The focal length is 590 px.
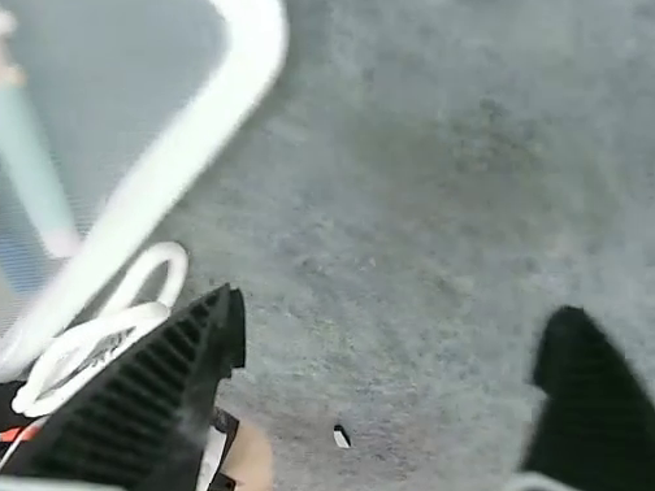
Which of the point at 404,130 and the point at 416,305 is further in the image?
the point at 416,305

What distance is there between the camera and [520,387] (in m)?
0.211

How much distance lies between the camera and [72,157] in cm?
17.3

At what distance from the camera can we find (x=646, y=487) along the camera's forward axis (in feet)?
0.267

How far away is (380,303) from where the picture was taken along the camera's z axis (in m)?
0.194

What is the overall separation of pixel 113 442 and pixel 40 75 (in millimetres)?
112

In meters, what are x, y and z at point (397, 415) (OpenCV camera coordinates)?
(0.027, 0.067, 0.238)

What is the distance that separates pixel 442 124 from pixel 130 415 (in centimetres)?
9.9

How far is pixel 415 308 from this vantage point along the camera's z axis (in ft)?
0.634

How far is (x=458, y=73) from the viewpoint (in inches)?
5.41

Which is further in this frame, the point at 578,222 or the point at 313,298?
the point at 313,298

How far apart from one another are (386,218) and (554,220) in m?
0.044

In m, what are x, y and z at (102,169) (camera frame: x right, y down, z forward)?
(-0.068, -0.023, 0.175)

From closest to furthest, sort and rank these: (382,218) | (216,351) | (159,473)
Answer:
(159,473)
(216,351)
(382,218)

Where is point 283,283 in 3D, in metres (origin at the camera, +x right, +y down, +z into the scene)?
(-0.014, 0.013, 0.196)

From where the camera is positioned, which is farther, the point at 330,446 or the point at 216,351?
the point at 330,446

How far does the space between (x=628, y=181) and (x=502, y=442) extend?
12.8 centimetres

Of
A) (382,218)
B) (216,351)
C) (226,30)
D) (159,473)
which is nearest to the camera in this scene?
(159,473)

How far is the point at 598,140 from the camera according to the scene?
0.144 meters

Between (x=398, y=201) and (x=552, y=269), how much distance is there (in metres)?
0.048

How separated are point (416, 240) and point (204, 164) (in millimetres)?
65

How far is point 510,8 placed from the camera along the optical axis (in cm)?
12.6

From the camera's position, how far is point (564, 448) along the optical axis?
0.290 ft
